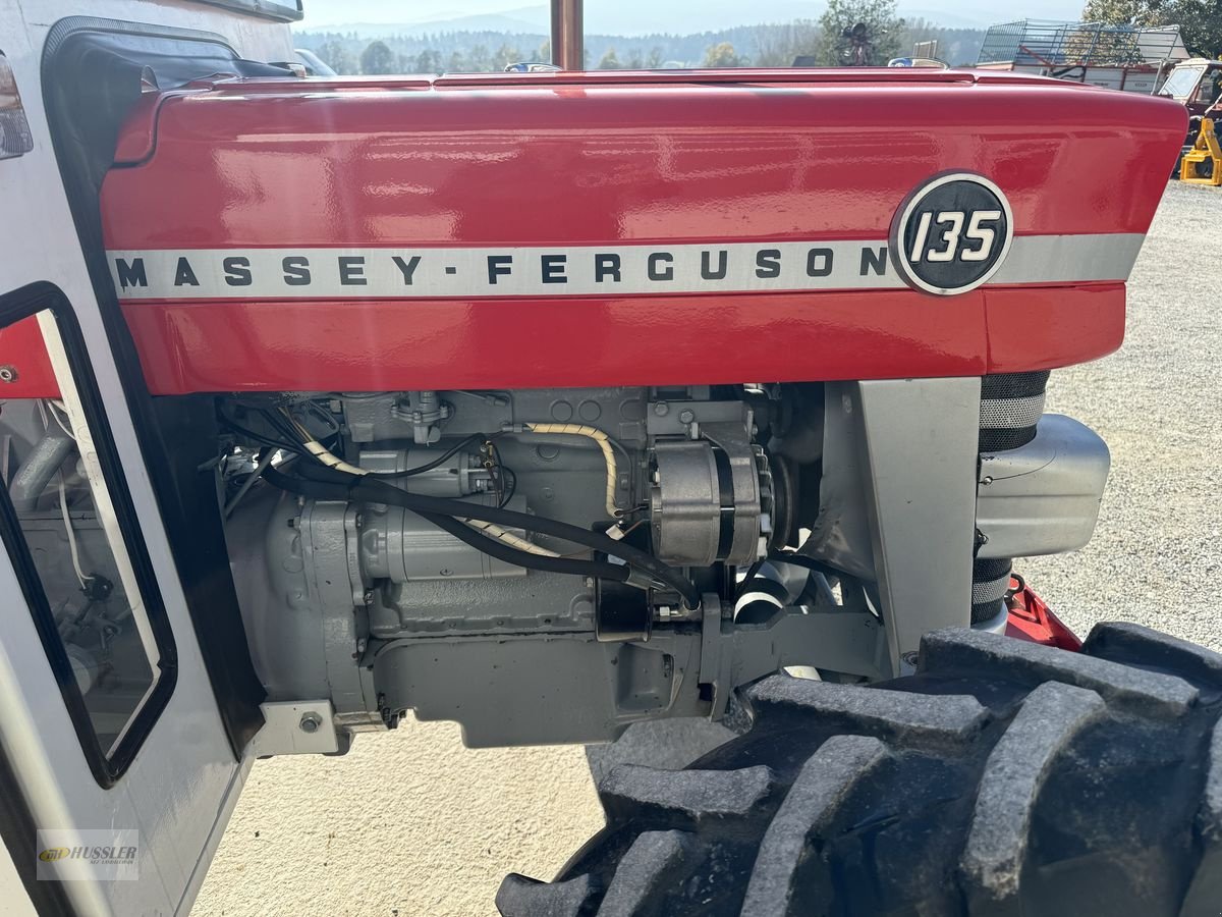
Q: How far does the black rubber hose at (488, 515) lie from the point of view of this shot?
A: About 4.7 feet.
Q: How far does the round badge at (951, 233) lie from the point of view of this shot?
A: About 4.3 feet.
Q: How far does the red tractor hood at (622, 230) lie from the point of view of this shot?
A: About 4.2 feet.
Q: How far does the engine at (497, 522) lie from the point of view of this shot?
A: About 4.8 feet.
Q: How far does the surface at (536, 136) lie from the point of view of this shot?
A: About 4.2 feet.
